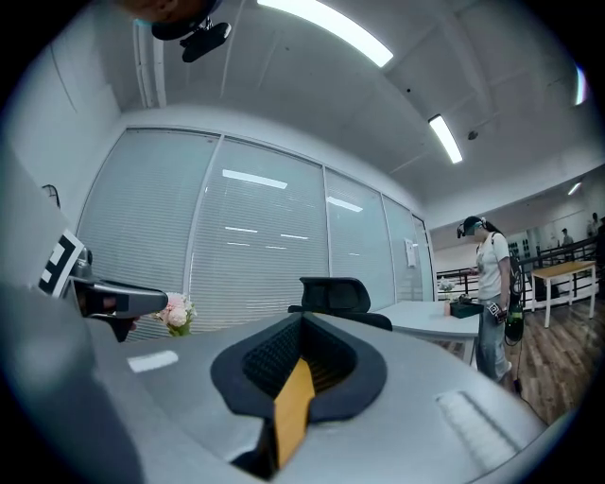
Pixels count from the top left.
1. I need to know which is nearer the camera, the spot at (317, 255) or the spot at (347, 146).
That's the spot at (317, 255).
2. From the camera's point of view, is the spot at (219, 178) more than 0.4 m away?
yes
3. distance camera the spot at (320, 199)
I'd say 1.43 m.
4. The spot at (405, 301): less than 1.1 m from camera?
no
5. Is the spot at (351, 275) nearer the camera than the spot at (424, 222), or is it the reverse?
It looks like the spot at (351, 275) is nearer.
